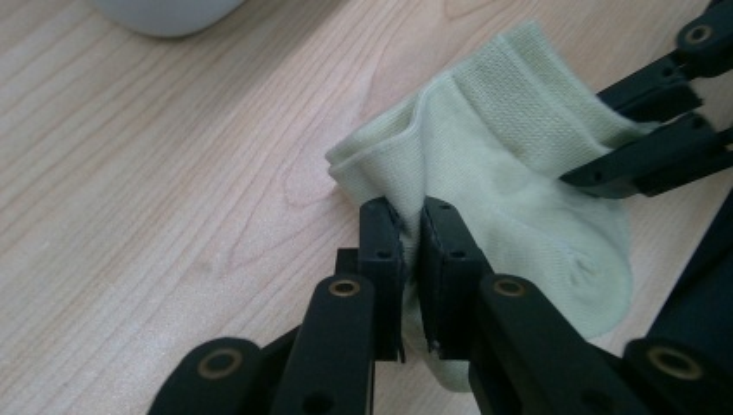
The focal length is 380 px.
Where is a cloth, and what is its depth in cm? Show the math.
Pixel: (474, 144)
Opposite edges: (428, 84), (624, 308)
Apparent span = sqrt((624 - 428)^2 + (308 - 84)^2) = 298 px
Real span ≈ 8.0 cm
Depth = focal length * real span / apparent span = 380 * 8.0 / 298 = 10.2 cm
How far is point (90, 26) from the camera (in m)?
0.14
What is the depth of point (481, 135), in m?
0.10
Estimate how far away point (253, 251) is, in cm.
12.7
